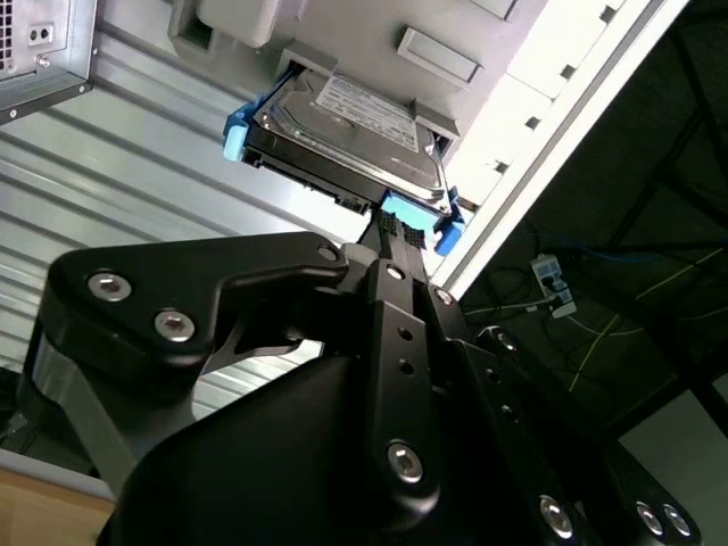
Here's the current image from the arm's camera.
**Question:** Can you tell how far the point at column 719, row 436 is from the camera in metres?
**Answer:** 1.409 m.

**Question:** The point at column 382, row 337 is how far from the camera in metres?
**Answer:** 0.089 m.

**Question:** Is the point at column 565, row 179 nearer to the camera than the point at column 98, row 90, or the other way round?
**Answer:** The point at column 98, row 90.

